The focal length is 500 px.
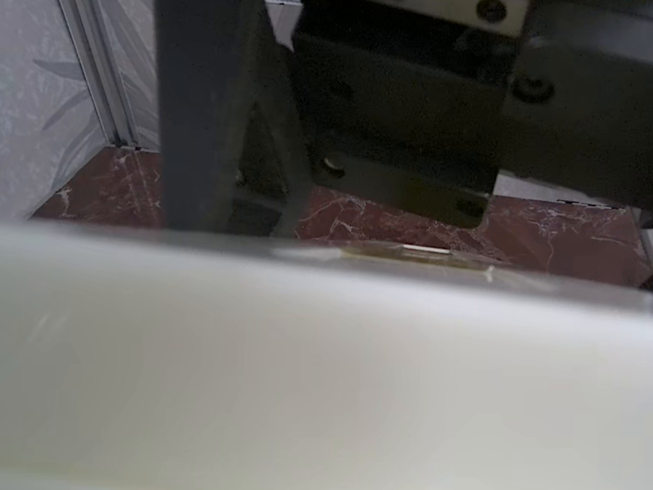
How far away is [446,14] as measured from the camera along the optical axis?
107 millimetres

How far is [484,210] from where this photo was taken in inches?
5.27

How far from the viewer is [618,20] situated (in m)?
0.087

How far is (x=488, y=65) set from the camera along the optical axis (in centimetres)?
11.0

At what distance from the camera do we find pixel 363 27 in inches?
4.58

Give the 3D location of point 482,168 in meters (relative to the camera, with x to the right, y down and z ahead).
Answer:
(0.041, -0.018, 0.131)

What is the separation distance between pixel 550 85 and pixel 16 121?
2.294ft

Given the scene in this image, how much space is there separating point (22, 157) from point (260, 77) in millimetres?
666

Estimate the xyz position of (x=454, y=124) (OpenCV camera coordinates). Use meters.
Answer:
(0.031, -0.026, 0.122)

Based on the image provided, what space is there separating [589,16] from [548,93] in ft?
0.045

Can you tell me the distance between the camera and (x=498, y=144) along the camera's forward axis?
12.2 cm

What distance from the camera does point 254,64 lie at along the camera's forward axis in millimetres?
101

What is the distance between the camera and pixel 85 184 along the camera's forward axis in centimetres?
68.0

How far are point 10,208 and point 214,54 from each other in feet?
2.145

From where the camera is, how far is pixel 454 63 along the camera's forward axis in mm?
111

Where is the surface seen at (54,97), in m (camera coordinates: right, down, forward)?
(-0.342, -0.170, 0.712)
